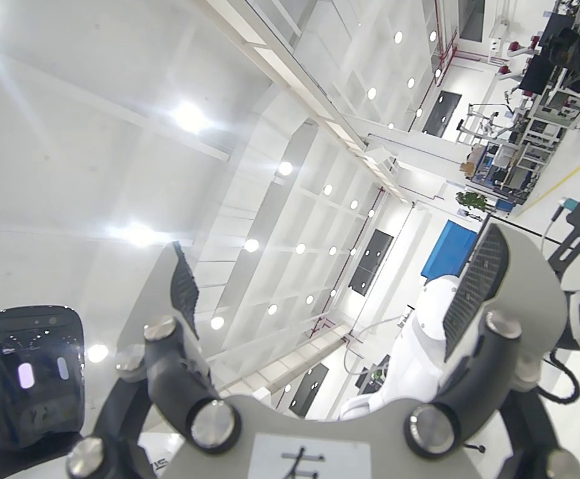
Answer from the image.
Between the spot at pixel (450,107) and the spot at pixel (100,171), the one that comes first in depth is the spot at pixel (100,171).
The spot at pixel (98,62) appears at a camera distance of 10 feet.
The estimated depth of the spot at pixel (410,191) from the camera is 23 feet.
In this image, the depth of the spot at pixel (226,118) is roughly 15 feet.
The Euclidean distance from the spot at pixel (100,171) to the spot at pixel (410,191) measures 21 feet.
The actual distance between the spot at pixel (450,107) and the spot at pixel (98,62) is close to 25 feet.
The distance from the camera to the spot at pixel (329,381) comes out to 24 feet.
